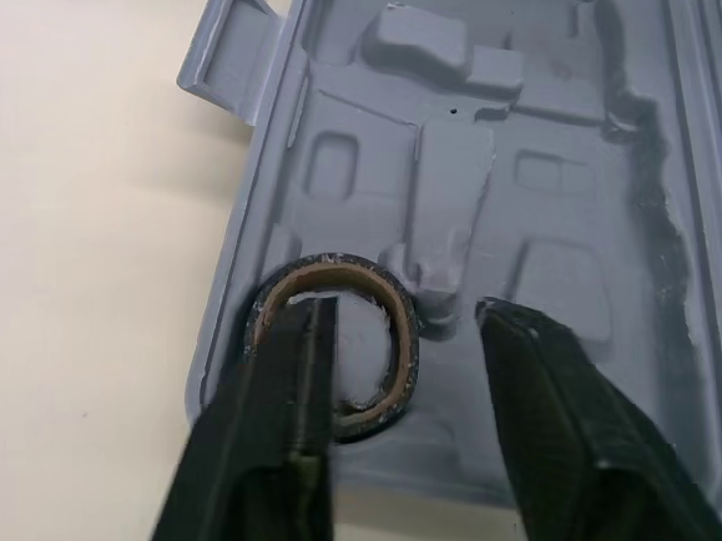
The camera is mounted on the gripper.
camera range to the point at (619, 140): 6.0 inches
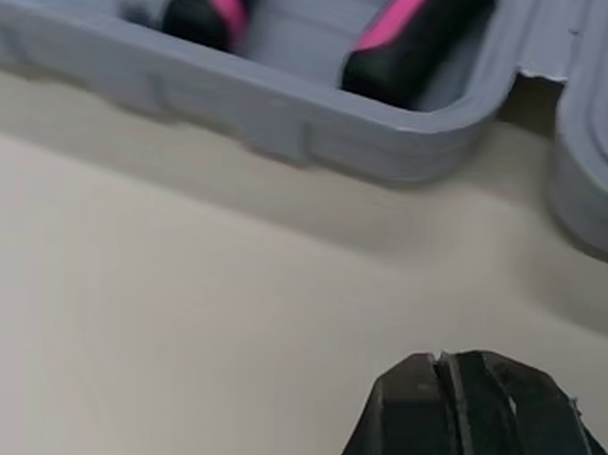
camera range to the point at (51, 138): 5.4 inches
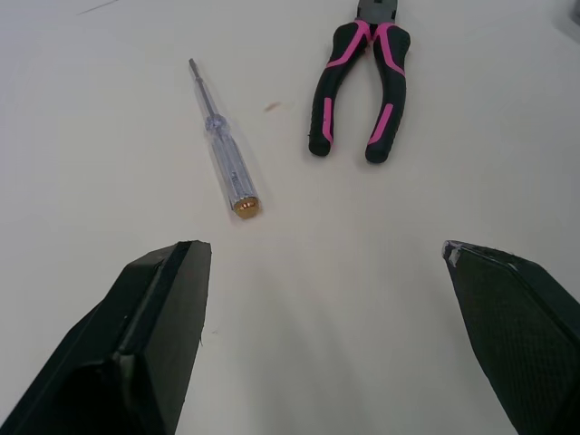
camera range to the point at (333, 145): 8.4 inches
